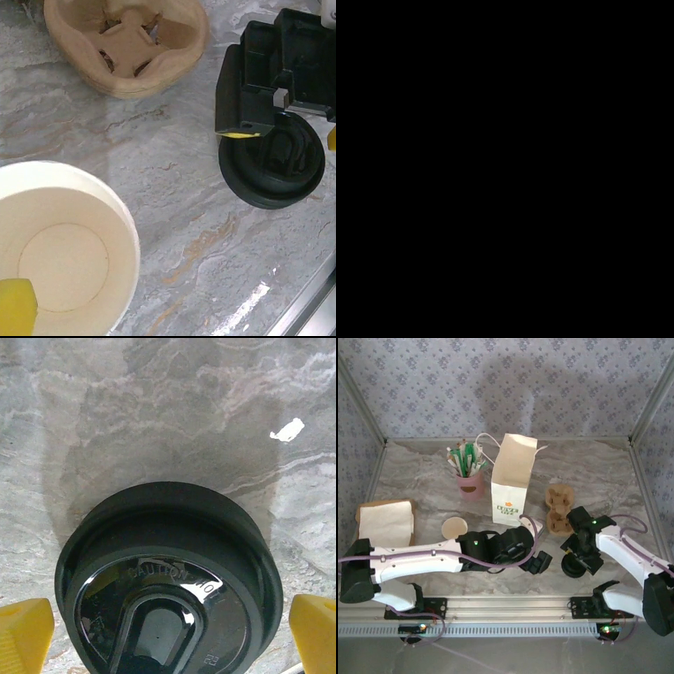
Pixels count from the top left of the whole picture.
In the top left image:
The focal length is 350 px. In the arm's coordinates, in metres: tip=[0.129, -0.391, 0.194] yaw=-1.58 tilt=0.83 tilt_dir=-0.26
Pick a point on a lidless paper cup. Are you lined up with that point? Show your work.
Lidless paper cup: at (17, 265)
Going straight down, the gripper lands at: (140, 295)
Gap right in the image ≈ -0.086 m
Gap up in the image ≈ 0.019 m
Image right, in the arm's axes = (cos(yaw), sin(yaw)) = (cos(-1.58), sin(-1.58)) = (-0.009, -1.000)
Image up, in the arm's axes = (-sin(yaw), cos(yaw)) = (1.000, -0.009)
Move = gap right * image right + gap up * image up = -0.086 * (-0.009, -1.000) + 0.019 * (1.000, -0.009) = (0.020, 0.086) m
Goal = tip + move = (0.129, -0.391) + (0.020, 0.086) = (0.149, -0.305) m
Distance to move = sqrt(0.020^2 + 0.086^2) = 0.088 m
Lined up (within 0.02 m)? 0.088 >= 0.02, so no
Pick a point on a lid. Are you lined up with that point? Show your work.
Lid: at (251, 179)
Going straight down, the gripper lands at: (140, 295)
Gap right in the image ≈ 0.080 m
Gap up in the image ≈ 0.089 m
Image right, in the arm's axes = (cos(yaw), sin(yaw)) = (cos(-1.58), sin(-1.58)) = (-0.009, -1.000)
Image up, in the arm's axes = (-sin(yaw), cos(yaw)) = (1.000, -0.009)
Move = gap right * image right + gap up * image up = 0.080 * (-0.009, -1.000) + 0.089 * (1.000, -0.009) = (0.088, -0.081) m
Goal = tip + move = (0.129, -0.391) + (0.088, -0.081) = (0.217, -0.472) m
Distance to move = sqrt(0.088^2 + (-0.081)^2) = 0.120 m
Lined up (within 0.02 m)? 0.120 >= 0.02, so no
